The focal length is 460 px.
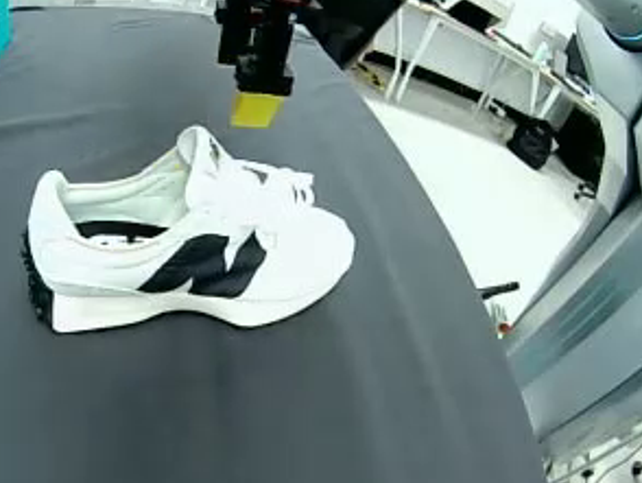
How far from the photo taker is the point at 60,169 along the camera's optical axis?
1.444ft

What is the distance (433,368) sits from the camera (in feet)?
1.45

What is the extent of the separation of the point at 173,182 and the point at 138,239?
5.8cm

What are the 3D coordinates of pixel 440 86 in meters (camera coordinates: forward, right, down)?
(4.043, 1.170, -1.445)

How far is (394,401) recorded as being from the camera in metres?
0.39

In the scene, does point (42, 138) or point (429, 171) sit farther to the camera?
point (429, 171)

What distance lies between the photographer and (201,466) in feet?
0.93

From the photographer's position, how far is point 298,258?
0.39m

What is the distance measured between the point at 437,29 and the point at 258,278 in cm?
394.7

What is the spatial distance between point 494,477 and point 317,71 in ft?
2.54

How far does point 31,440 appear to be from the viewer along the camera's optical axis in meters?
0.24

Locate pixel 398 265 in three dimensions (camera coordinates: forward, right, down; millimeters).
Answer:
(529, 90, 24)

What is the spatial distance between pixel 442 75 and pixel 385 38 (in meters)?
0.71

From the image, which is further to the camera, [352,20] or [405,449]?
[352,20]

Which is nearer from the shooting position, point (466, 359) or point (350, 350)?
point (350, 350)

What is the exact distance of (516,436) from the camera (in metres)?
0.43

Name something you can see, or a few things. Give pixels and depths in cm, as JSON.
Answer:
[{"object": "shoe", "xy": [186, 237], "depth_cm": 31.3}]

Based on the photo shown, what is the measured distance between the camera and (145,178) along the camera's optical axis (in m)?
0.34
